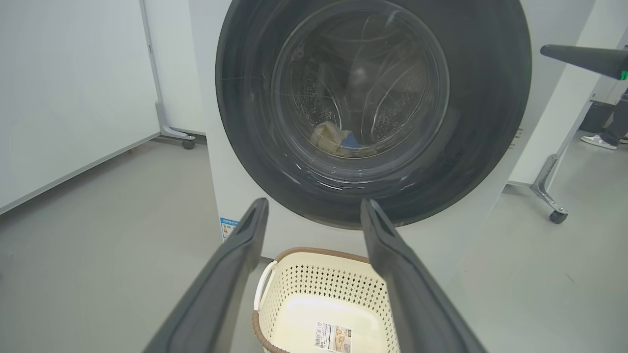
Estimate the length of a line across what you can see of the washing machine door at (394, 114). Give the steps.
Physical size ~ 46.3 cm
Opposite edges: (220, 114), (522, 114)
Size in pixels = 522 - 220 = 302 px
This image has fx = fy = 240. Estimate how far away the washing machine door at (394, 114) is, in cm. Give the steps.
Depth = focal length * physical size / size in pixels = 240 * 46.3 / 302 = 36.8 cm
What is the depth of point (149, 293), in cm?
56.8
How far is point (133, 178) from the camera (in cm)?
97.2
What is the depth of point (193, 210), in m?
0.835
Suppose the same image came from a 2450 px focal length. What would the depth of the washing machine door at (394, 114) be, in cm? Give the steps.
Depth = focal length * physical size / size in pixels = 2450 * 46.3 / 302 = 375.6 cm
